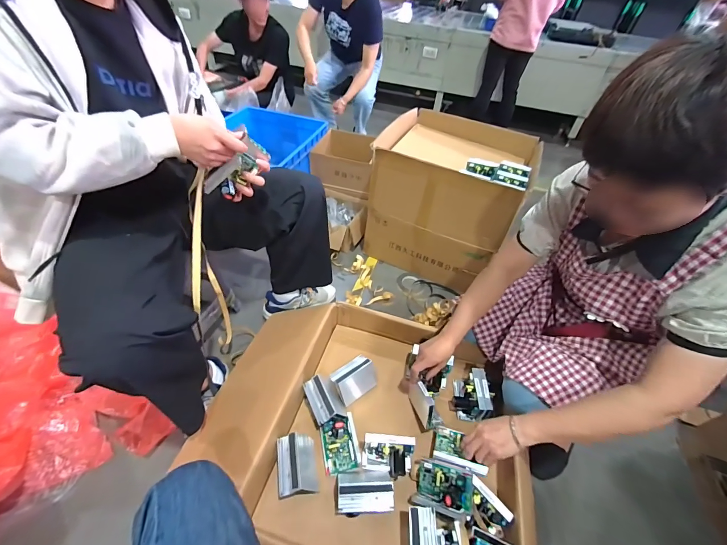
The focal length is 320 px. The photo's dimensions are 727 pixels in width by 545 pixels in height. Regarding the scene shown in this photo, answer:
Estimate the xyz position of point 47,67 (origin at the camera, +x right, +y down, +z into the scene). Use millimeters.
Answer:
(-542, -351, 553)

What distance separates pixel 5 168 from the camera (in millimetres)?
516

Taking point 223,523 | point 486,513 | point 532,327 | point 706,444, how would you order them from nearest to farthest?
1. point 223,523
2. point 486,513
3. point 532,327
4. point 706,444

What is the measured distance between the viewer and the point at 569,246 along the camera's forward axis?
68.8cm

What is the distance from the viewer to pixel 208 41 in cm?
200.1

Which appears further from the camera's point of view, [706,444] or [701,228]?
[706,444]

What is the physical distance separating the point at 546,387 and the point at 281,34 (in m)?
2.33

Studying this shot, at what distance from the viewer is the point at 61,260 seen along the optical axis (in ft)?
2.18

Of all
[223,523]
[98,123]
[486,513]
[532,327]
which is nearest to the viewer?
[223,523]

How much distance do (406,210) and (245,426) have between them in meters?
0.90

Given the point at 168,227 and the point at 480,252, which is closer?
the point at 168,227

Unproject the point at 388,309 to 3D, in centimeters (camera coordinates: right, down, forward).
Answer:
(10.0, 14.9, 130.7)

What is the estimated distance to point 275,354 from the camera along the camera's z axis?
86.7 centimetres

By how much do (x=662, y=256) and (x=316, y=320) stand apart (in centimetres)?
76.6

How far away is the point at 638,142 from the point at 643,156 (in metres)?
0.02

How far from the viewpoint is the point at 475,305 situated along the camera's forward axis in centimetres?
78.1

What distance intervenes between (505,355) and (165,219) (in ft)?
2.98

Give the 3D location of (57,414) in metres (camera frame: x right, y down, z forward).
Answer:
(-0.811, 0.376, 0.854)

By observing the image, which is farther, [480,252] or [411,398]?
[480,252]

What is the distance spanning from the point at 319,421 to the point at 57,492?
2.243 ft

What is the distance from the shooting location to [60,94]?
0.58 m

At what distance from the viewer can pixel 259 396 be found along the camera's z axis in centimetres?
77.5

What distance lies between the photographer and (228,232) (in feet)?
3.01
